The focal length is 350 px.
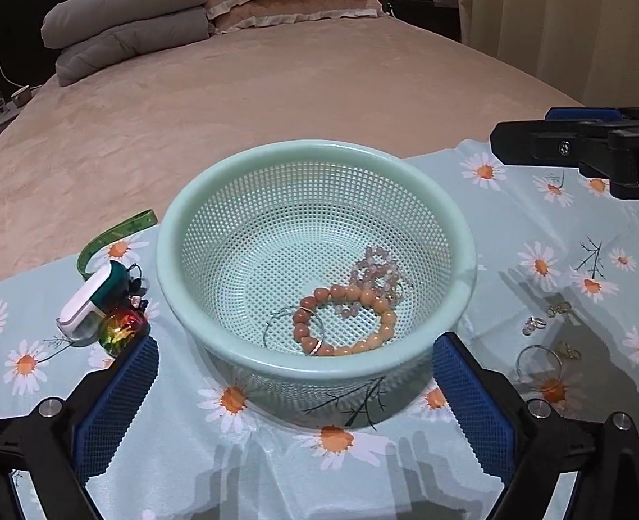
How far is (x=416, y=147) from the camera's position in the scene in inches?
16.68

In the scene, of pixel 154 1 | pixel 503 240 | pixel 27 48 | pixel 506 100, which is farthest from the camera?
pixel 27 48

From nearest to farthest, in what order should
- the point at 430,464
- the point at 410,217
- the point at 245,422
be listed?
1. the point at 430,464
2. the point at 245,422
3. the point at 410,217

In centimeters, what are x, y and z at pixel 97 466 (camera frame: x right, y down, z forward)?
(-5.4, 5.4, 6.3)

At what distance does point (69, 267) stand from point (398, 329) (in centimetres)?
32.6

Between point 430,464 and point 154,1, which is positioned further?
point 154,1

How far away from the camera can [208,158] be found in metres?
0.411

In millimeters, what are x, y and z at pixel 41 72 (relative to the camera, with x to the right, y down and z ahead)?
(-1293, -869, 1046)

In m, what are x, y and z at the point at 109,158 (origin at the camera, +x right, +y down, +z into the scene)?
(-0.320, -0.153, 0.444)

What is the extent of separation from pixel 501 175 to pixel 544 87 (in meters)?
0.566

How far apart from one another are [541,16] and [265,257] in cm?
153.4

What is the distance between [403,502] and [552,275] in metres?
0.250

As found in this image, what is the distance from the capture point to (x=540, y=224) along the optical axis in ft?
1.074

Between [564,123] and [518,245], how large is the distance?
0.793ft

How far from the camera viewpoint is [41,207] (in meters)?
0.378

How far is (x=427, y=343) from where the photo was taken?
0.165m

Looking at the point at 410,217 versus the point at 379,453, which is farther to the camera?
the point at 410,217

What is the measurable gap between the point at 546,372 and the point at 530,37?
150.2 centimetres

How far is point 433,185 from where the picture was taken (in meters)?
0.254

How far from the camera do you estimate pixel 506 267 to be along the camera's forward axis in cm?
29.4

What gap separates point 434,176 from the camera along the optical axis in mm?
382

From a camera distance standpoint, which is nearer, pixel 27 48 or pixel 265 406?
pixel 265 406

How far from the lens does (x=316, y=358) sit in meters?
0.158
